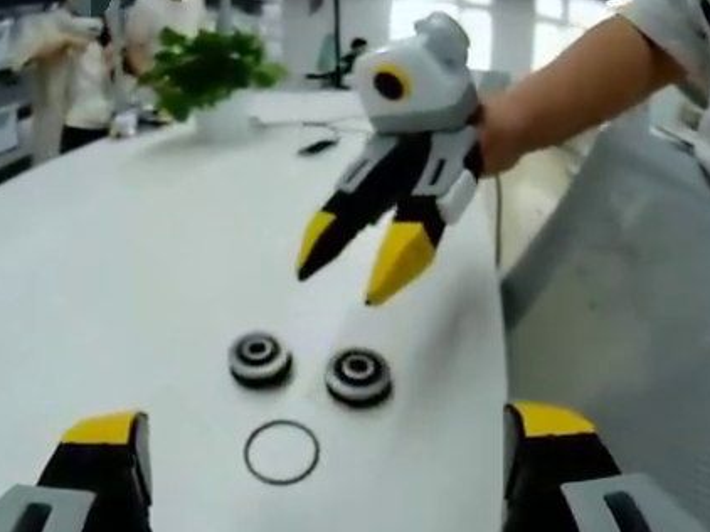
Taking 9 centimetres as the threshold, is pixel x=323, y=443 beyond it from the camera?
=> Yes
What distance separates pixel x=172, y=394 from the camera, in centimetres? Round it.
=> 21 centimetres
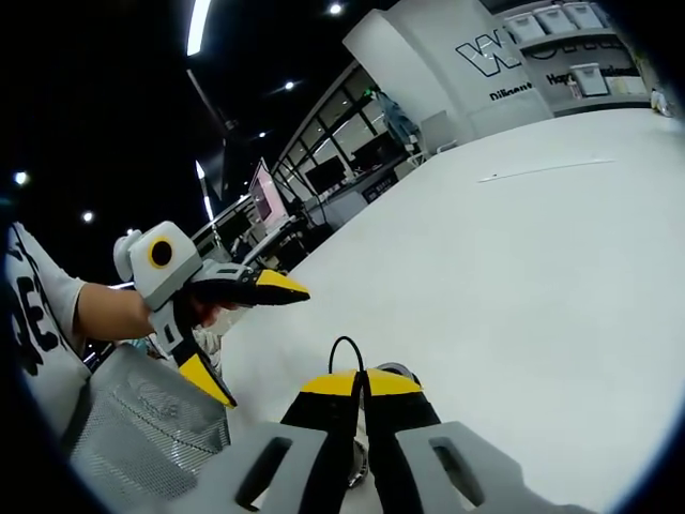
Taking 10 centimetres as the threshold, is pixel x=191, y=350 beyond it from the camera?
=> Yes
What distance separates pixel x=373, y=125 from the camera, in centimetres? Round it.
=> 324 centimetres
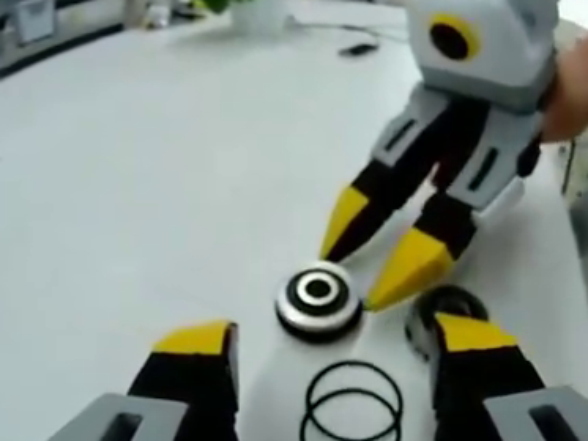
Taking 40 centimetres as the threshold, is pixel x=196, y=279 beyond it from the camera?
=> No
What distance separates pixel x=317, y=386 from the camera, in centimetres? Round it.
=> 15 centimetres
